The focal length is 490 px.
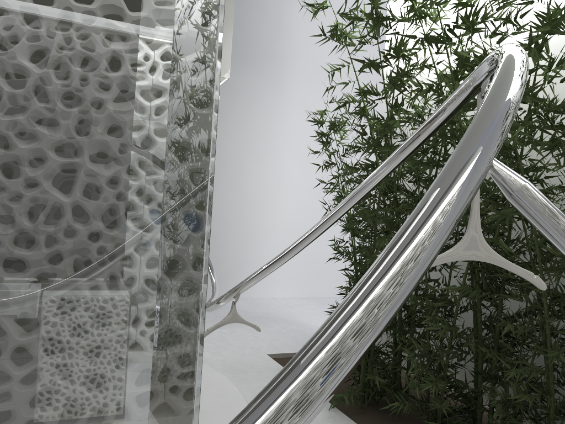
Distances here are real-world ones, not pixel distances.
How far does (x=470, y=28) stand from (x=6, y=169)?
315 cm

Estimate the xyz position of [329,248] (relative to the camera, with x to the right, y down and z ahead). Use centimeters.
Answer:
(90, 70, 949)

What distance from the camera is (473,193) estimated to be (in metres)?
0.68

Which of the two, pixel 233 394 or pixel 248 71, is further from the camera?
pixel 248 71

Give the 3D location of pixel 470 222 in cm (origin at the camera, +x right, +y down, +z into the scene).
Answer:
(55, 3, 142)

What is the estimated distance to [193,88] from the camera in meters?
1.42

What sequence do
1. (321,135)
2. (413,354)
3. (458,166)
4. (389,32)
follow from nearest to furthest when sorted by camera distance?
1. (458,166)
2. (413,354)
3. (321,135)
4. (389,32)

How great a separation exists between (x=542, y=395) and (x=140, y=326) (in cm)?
270

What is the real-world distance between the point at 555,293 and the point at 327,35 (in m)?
7.49

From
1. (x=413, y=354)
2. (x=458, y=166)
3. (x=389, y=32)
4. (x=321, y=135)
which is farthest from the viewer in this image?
(x=389, y=32)

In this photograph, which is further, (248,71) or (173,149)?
(248,71)

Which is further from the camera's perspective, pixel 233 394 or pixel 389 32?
pixel 389 32

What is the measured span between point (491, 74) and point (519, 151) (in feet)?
9.85

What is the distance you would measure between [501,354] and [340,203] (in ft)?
5.88

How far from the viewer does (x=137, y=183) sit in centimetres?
136

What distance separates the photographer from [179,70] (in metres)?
1.41

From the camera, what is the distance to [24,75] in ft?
4.10

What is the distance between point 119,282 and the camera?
1.35 meters

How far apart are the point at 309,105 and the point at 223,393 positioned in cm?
665

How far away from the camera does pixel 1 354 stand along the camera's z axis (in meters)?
1.24

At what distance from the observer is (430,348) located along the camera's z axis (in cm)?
352

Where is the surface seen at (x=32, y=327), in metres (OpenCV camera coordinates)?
(-0.65, 0.30, 1.27)

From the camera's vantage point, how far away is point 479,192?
1.42 meters
